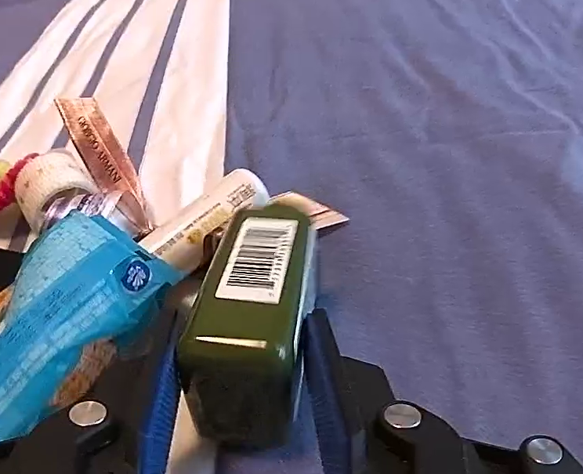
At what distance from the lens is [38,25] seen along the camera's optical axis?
0.440m

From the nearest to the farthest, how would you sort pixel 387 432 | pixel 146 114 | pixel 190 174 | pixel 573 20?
pixel 387 432
pixel 190 174
pixel 146 114
pixel 573 20

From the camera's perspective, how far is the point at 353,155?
22.2 cm

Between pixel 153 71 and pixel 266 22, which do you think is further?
pixel 266 22

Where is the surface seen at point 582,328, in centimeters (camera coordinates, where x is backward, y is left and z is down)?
(-14.1, -10.0, 3.2)

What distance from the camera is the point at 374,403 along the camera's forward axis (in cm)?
8.3

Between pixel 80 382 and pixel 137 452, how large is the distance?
0.061 meters

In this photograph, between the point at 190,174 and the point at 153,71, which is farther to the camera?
the point at 153,71

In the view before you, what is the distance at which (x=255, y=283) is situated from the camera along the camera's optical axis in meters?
0.117

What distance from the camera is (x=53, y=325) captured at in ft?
0.380

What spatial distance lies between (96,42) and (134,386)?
0.376 metres

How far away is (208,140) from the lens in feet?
0.784

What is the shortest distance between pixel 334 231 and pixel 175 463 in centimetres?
10.4

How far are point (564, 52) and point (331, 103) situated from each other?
0.216 m

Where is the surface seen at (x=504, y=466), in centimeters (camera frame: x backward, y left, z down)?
(-7.1, -3.7, 4.0)

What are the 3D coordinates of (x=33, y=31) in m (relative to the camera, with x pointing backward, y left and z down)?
(-0.428, 0.272, -0.219)

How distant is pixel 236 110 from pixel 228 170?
0.055 metres

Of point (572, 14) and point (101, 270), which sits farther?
point (572, 14)

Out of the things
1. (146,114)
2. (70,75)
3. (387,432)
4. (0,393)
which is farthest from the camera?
(70,75)

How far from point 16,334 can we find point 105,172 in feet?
0.309

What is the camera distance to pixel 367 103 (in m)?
0.254

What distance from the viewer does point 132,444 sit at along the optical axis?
7.0 cm

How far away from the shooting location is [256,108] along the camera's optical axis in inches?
10.17
